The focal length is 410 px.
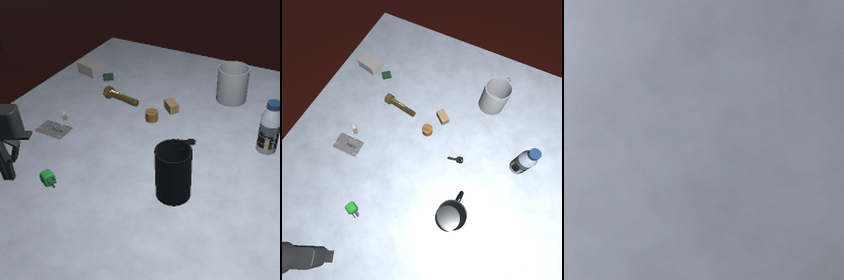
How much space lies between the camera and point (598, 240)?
23.9 centimetres

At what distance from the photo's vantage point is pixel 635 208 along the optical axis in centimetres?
23.2

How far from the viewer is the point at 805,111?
0.707 ft

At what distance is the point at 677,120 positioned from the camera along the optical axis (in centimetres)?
21.4

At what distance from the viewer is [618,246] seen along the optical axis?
0.791 ft

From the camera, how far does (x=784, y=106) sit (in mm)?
214

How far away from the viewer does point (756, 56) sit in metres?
0.204

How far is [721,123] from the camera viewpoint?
21.6cm
